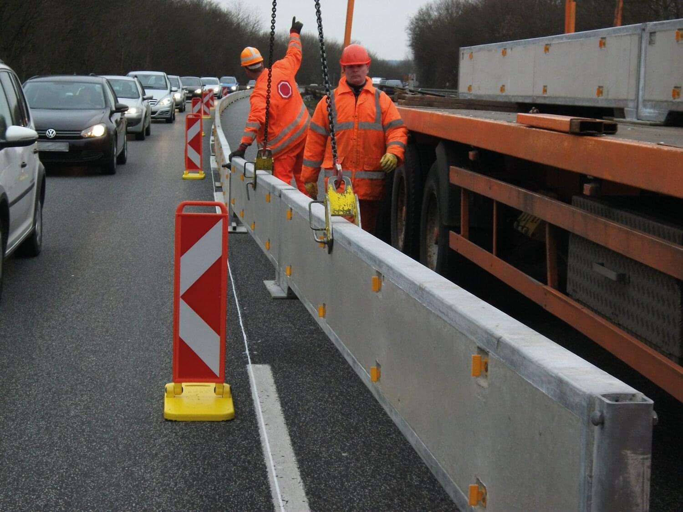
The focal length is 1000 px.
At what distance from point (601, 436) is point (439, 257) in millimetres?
5331

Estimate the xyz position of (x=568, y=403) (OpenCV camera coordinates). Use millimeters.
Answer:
(537, 347, 2363)

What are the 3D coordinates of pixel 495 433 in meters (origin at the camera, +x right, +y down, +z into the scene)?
(0.45, 0.52, 2.91)

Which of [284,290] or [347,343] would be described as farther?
[284,290]

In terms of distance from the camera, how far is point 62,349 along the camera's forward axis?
21.4 ft

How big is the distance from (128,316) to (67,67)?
46.0 meters

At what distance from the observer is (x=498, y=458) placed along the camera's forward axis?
9.45 feet

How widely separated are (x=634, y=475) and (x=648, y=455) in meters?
0.05

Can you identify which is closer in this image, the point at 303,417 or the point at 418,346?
the point at 418,346

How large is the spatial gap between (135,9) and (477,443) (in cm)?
7431

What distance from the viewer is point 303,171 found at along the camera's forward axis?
26.6 ft

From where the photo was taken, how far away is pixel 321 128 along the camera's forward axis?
25.8 ft

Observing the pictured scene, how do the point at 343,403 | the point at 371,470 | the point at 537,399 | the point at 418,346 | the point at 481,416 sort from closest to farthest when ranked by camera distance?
the point at 537,399, the point at 481,416, the point at 418,346, the point at 371,470, the point at 343,403

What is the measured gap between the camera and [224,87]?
7688 cm

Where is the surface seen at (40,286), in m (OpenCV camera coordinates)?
(-2.55, 0.26, 8.50)

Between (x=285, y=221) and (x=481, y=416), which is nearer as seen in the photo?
(x=481, y=416)

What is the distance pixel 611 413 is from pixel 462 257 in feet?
17.0

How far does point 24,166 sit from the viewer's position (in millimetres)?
8688

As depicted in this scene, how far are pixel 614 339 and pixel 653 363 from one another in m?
0.41

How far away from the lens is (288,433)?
4.98 metres

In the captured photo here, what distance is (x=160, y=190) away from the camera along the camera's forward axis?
15.9m

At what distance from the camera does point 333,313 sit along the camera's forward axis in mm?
5375

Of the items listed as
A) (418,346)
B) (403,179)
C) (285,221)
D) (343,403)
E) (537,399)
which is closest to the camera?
(537,399)
